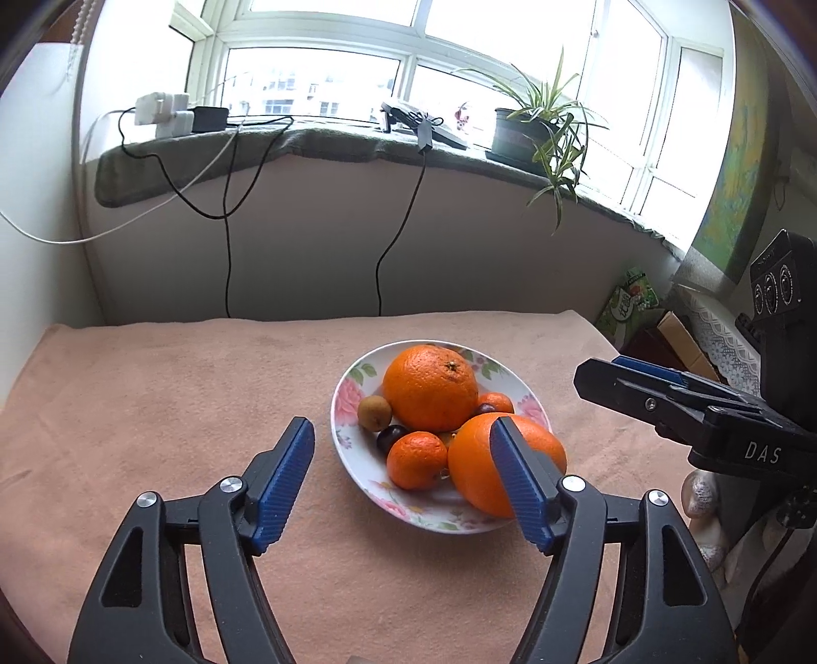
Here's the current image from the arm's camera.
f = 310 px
For the small brown fruit @ (373, 411) and the grey-clothed windowsill @ (358, 141), whose distance to the camera is larger? the grey-clothed windowsill
Set the gripper width for the small brown fruit @ (373, 411): how wide is it in metres? roughly 0.024 m
Is it the potted plant @ (546, 135) or the green packet @ (631, 307) that's farther from the camera? the green packet
Distance from the potted plant @ (546, 135) to the green packet @ (631, 307) in metres? roughly 0.539 m
